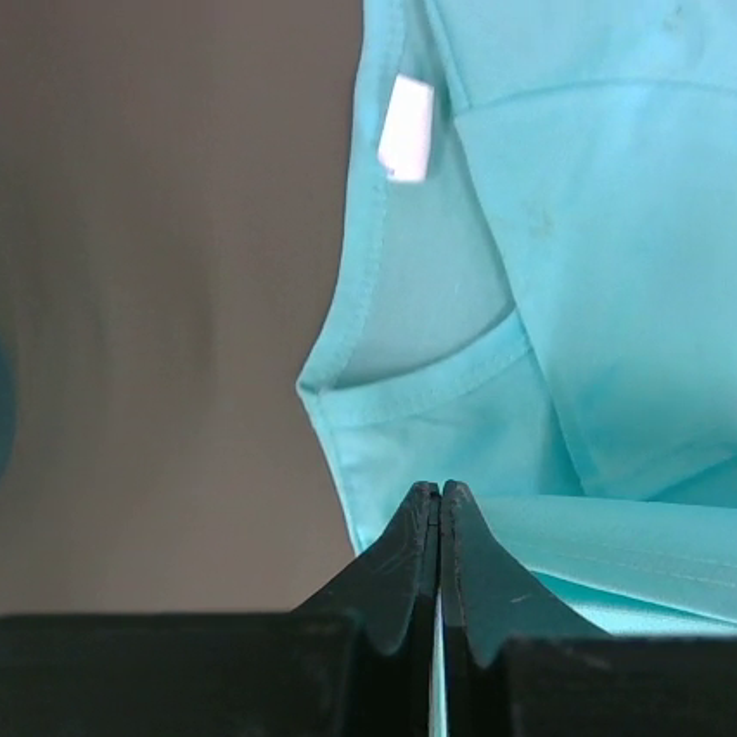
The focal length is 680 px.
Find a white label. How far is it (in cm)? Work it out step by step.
Location: (405, 134)
Edges: (399, 182), (416, 80)
Span in pixels = sqrt((416 - 399)**2 + (182 - 80)**2) = 103 px
True span ~ 2.9 cm
Distance from the camera = focal length * true span / span in pixels = 680 * 2.9 / 103 = 19.1 cm
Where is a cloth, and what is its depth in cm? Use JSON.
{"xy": [666, 307], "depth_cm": 21.3}
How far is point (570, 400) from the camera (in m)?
0.229
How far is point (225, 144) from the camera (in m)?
0.210
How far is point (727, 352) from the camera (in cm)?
21.8
